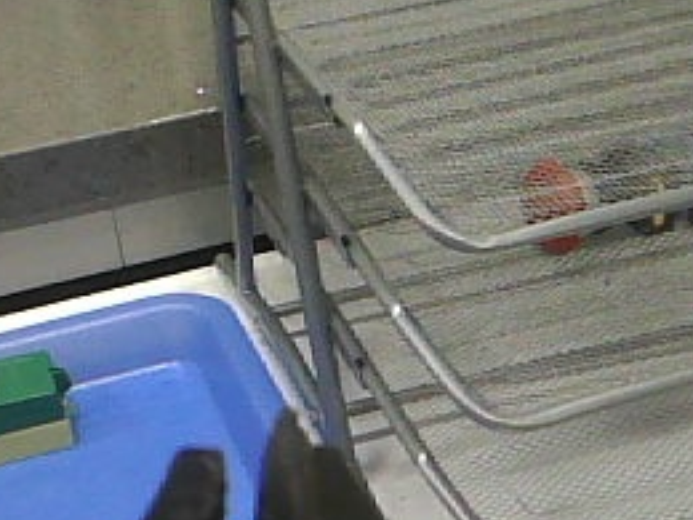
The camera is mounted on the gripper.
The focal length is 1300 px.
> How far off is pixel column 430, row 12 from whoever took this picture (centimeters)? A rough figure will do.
64 cm
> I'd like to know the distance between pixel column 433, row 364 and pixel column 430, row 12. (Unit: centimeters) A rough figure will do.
26 cm
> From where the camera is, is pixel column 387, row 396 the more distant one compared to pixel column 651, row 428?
No
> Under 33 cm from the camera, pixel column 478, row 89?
No
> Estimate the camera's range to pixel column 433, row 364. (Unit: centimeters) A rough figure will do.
44 cm
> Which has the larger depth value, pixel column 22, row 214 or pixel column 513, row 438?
Pixel column 22, row 214
